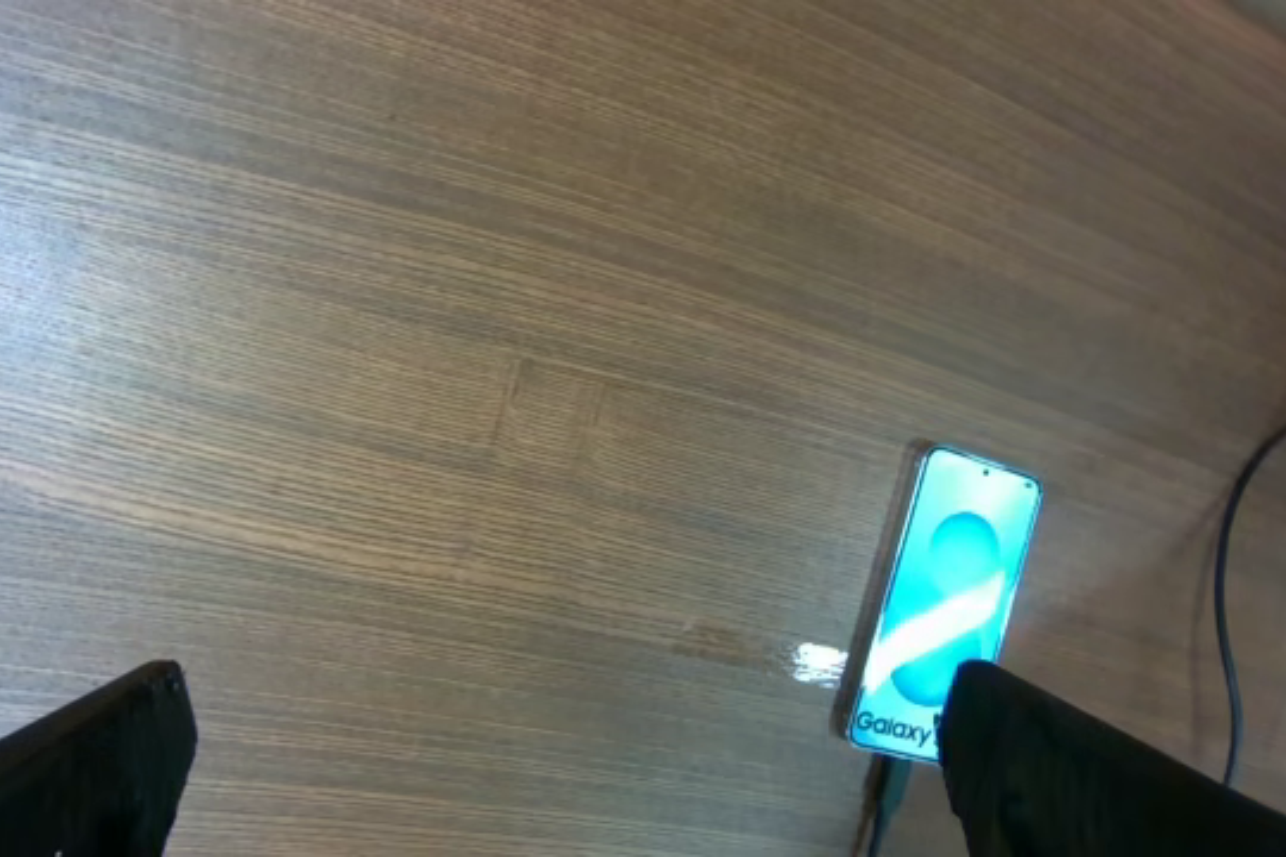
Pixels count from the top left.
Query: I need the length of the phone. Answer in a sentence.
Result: From one end to the other, the phone is roughly 14.6 cm.
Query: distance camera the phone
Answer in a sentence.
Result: As far as I can tell, the phone is 36.7 cm from the camera.
